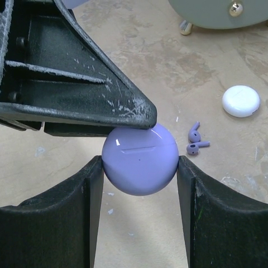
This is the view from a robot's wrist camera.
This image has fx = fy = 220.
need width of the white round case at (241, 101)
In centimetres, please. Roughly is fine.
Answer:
5 centimetres
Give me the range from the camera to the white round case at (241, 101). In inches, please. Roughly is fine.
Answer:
12 inches
